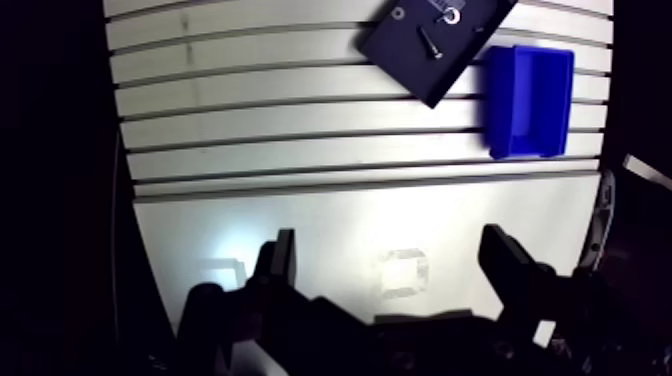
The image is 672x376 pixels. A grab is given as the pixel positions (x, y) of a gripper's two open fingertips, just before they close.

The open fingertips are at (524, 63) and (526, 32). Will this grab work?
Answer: Yes

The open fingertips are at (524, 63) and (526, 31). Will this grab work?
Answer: Yes

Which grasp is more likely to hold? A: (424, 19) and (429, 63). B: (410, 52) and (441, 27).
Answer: B

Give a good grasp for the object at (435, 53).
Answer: [[417, 48], [438, 36]]

